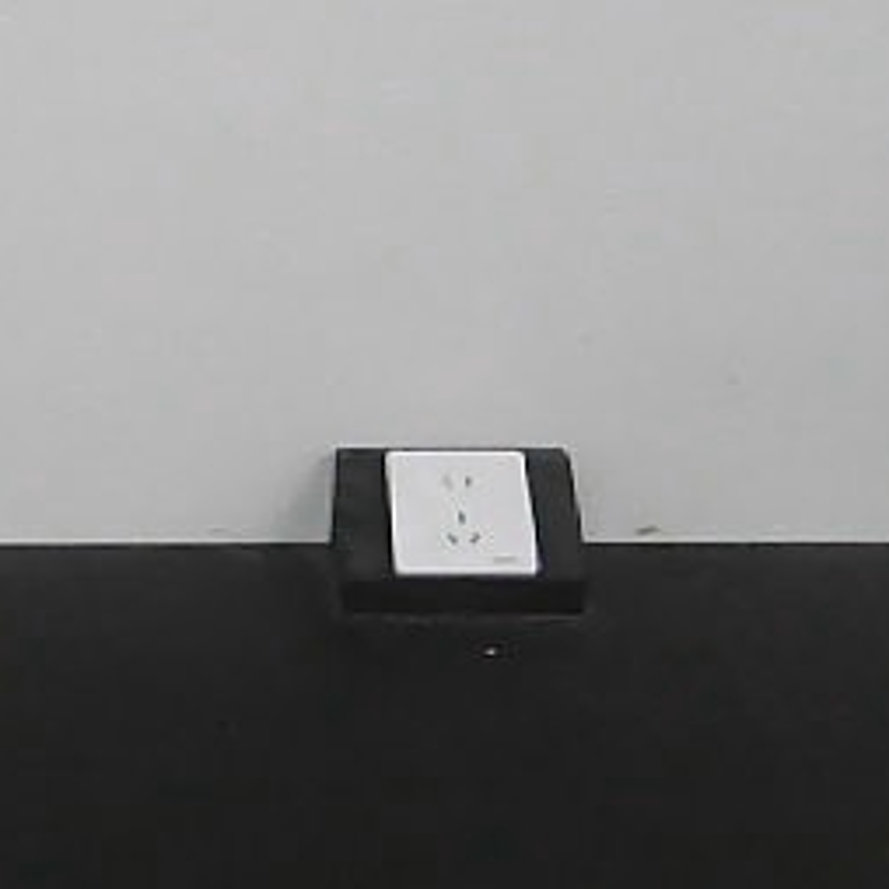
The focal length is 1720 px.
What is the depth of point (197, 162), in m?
1.002
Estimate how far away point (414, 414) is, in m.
1.071
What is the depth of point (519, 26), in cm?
96.9
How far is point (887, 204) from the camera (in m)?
1.026
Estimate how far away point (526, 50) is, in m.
0.976
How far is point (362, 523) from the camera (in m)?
1.036
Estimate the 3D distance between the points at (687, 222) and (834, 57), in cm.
12.2
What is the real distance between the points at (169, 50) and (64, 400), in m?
0.224
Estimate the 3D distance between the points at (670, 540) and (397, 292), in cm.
24.6
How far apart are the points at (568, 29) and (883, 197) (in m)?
0.222
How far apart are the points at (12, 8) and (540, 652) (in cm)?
47.3
